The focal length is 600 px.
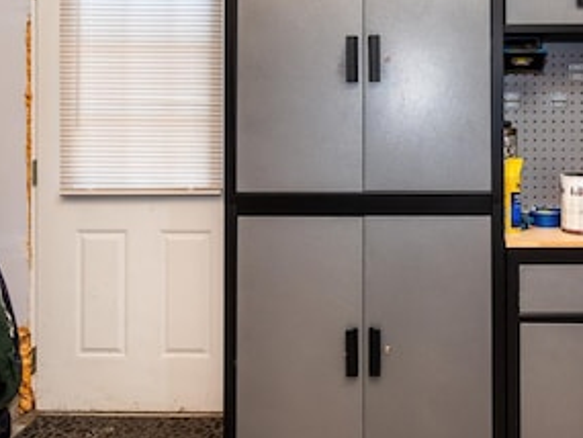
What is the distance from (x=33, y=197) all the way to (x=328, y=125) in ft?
5.17

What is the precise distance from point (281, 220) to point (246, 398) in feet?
1.99

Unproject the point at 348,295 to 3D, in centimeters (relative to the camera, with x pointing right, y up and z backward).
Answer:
(20, -25, -205)

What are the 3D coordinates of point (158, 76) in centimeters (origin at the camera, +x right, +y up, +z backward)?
(-55, 63, -280)

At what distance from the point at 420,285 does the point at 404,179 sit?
0.36 meters

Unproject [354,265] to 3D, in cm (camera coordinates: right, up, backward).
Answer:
(22, -15, -204)

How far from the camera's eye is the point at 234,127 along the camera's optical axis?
209 centimetres

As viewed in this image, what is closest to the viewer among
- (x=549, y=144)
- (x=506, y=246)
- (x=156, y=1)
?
(x=506, y=246)

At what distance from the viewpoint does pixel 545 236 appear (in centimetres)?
195

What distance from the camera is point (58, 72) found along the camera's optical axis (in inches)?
115

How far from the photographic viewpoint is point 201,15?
2739 millimetres

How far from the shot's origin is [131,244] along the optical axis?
2939 mm

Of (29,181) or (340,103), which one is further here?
(29,181)

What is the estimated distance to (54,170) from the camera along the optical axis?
9.77 feet

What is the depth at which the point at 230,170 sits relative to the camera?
6.95 feet

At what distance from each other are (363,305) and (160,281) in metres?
1.19

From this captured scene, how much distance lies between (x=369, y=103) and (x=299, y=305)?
0.72m

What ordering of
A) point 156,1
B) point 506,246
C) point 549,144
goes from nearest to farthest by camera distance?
point 506,246, point 549,144, point 156,1

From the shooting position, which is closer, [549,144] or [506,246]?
[506,246]

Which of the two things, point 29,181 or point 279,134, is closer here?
point 279,134

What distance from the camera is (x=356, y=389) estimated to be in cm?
206

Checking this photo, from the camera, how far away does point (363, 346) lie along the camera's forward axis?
6.72ft

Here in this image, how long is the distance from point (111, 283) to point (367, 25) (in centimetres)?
170
